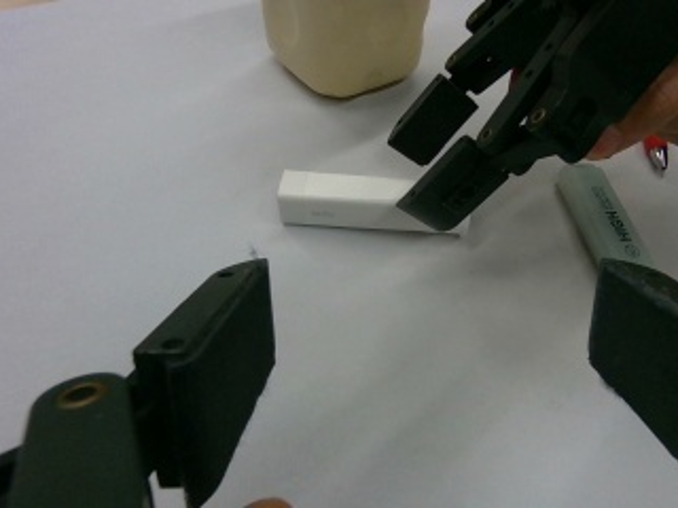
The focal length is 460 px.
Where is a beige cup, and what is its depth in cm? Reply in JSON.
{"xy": [344, 43], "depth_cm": 25.5}
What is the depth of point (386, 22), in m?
0.259
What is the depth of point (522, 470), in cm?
16.3
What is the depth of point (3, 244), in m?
0.199
